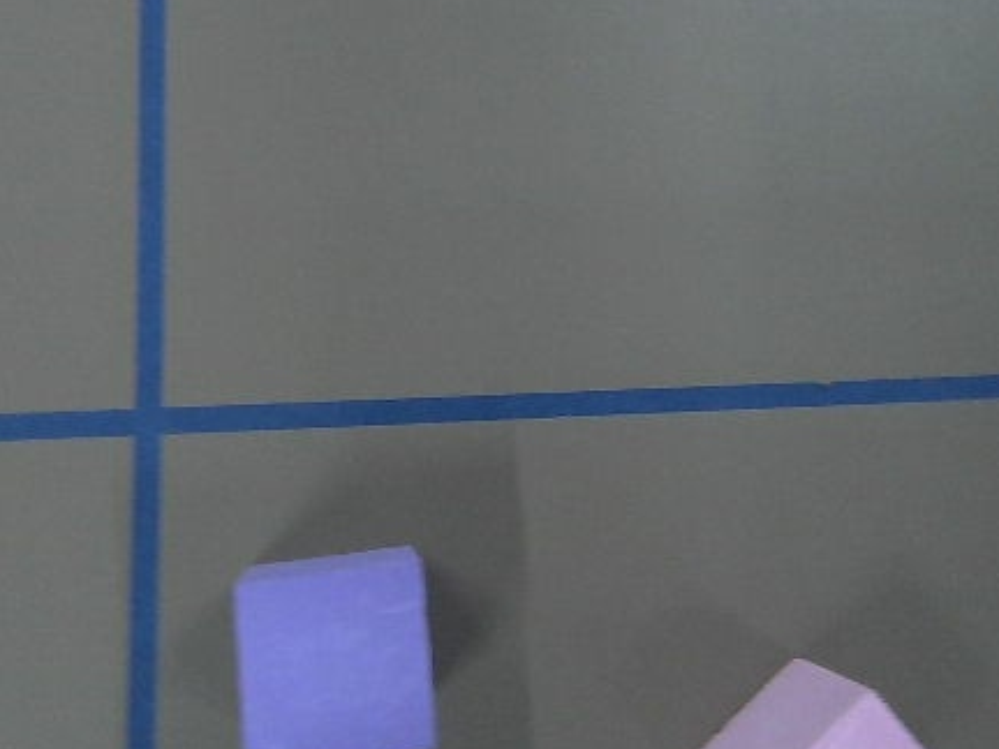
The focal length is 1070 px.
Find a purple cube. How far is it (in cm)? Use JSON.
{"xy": [331, 629], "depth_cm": 34.1}
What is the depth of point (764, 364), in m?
0.438
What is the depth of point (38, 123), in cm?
40.7
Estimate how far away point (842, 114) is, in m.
0.456
